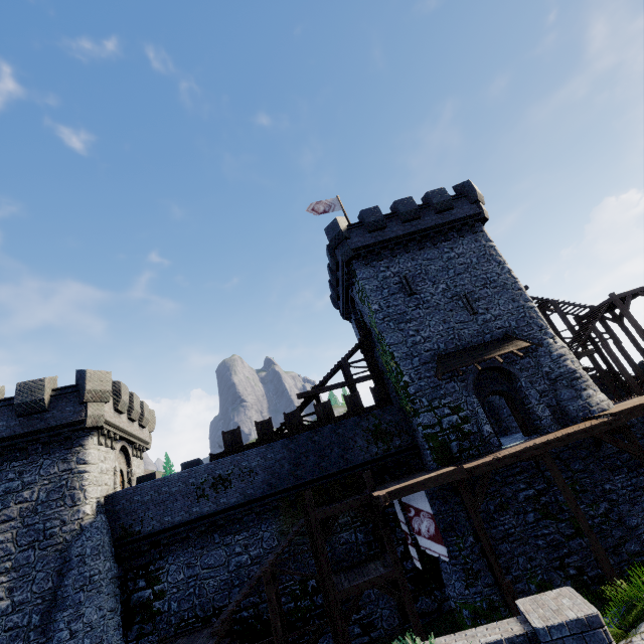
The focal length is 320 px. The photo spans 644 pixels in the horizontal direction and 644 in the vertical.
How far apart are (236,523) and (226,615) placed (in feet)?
14.5

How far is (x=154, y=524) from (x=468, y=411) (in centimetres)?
1814

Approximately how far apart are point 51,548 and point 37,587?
1423mm

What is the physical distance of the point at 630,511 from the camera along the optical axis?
48.6 feet

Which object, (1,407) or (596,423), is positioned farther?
(1,407)

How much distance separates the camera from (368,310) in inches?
851

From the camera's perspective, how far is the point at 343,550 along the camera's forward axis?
17375mm

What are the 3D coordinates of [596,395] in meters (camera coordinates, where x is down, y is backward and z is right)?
(4.01, -17.47, 14.88)

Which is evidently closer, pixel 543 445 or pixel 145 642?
pixel 543 445

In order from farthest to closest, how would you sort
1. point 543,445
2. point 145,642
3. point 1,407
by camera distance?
1. point 1,407
2. point 145,642
3. point 543,445

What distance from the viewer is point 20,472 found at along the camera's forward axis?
16.4 metres

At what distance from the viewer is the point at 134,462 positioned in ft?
77.6

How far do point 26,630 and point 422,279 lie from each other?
26.4 metres

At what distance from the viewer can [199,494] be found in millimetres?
17938

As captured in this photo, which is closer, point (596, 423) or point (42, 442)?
point (596, 423)

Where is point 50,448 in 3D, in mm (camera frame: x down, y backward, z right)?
(6698, -17078, -14383)

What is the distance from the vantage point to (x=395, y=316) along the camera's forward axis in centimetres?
2050

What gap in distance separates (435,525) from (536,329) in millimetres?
13043

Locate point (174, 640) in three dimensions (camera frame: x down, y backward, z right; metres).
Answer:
(14.25, -14.41, -6.60)

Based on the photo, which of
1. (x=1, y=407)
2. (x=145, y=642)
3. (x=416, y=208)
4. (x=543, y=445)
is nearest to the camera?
(x=543, y=445)

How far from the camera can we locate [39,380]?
17.6 m

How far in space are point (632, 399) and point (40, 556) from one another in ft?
104

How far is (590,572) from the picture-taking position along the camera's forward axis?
13.8 m
